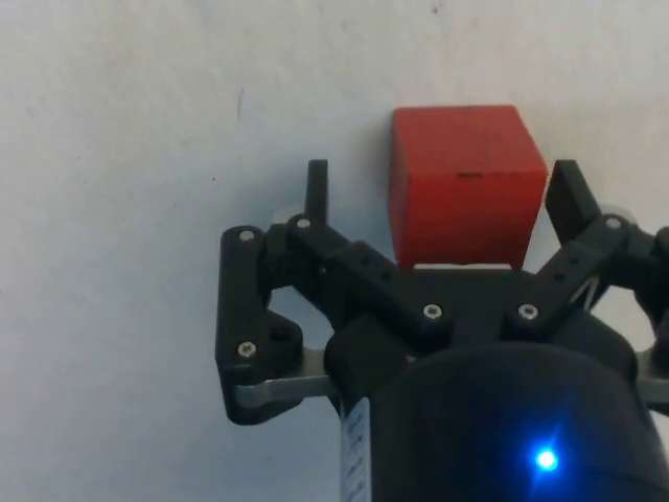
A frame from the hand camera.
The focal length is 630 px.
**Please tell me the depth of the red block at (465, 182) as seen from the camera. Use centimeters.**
21.7

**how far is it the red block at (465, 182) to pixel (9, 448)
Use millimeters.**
326

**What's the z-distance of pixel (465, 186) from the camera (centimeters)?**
21.8

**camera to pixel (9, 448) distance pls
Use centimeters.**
38.7

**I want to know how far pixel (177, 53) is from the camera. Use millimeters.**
237

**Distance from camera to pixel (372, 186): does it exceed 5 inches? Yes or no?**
yes

